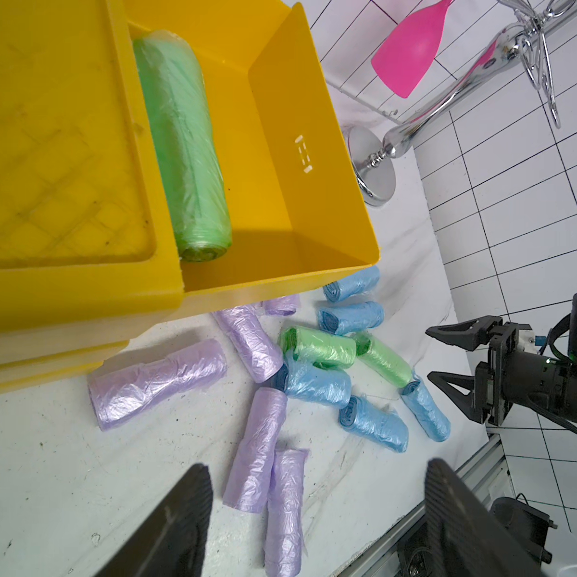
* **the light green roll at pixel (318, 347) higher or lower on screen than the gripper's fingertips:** higher
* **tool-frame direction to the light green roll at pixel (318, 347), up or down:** down
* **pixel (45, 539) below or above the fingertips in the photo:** below
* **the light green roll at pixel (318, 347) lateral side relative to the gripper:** right
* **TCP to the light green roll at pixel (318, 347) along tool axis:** 10.5 in
